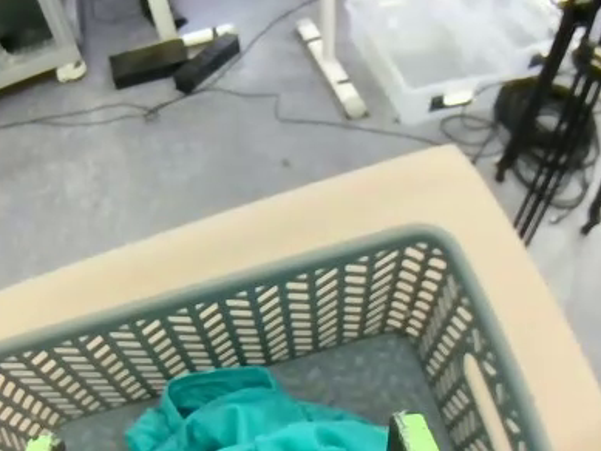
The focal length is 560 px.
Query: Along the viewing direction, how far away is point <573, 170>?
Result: 1.6 m
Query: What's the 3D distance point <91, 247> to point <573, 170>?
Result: 1.4 m
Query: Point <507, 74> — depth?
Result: 1.6 m
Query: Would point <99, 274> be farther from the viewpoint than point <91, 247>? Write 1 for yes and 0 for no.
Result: 0
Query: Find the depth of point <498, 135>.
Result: 1.7 m
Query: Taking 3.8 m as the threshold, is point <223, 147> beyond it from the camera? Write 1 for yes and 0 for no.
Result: 0
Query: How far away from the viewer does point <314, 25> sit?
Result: 1.9 m
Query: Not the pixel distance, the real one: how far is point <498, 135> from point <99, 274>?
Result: 1.5 m
